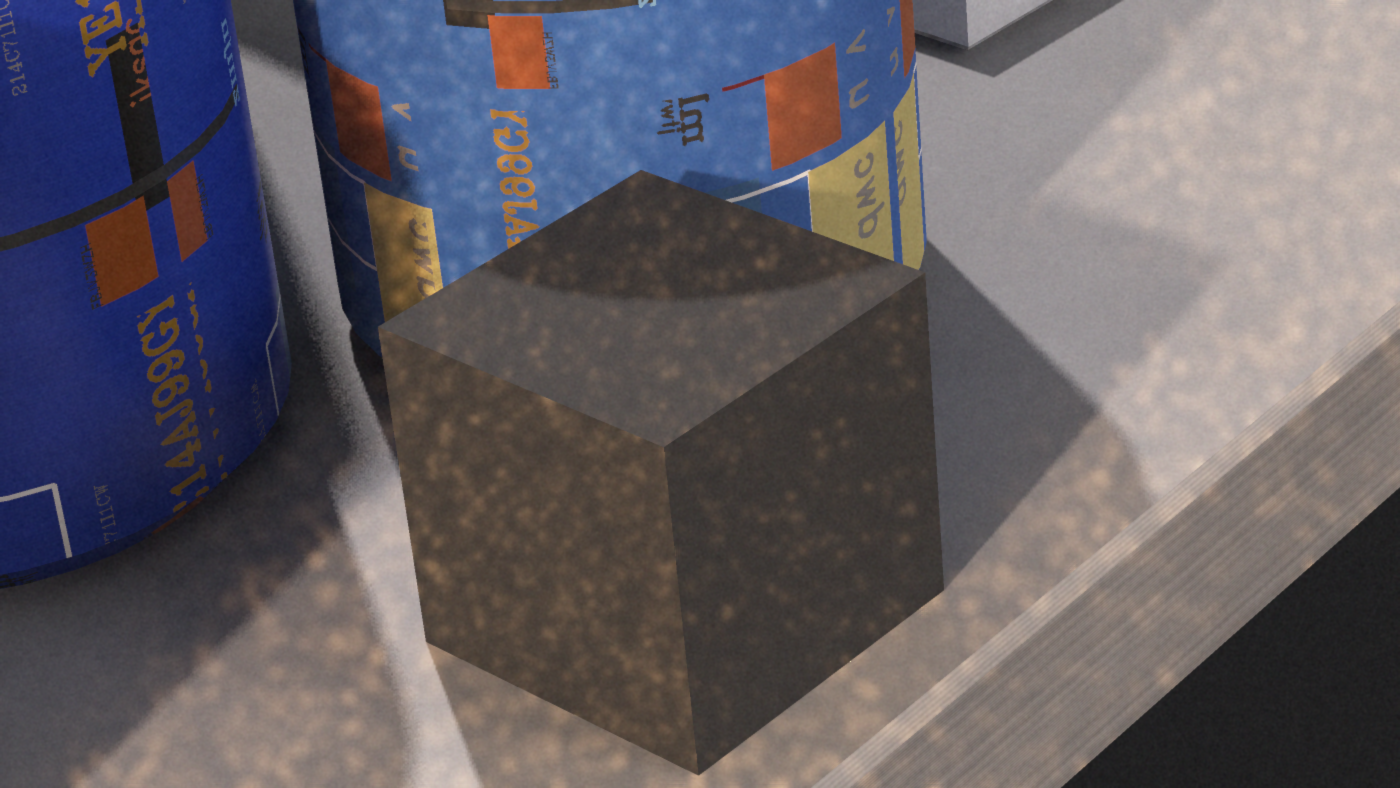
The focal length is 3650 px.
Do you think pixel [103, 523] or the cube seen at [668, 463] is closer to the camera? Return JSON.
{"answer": "cube seen at [668, 463]"}
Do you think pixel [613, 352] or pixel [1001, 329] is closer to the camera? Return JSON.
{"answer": "pixel [613, 352]"}
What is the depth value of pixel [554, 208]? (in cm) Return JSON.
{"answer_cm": 45.8}
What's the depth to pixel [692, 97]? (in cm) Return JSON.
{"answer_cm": 45.2}
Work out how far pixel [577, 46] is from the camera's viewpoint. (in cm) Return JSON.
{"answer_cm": 44.6}
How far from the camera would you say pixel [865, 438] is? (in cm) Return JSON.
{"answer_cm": 42.0}
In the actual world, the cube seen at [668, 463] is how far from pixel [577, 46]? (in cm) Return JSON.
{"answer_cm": 7.3}
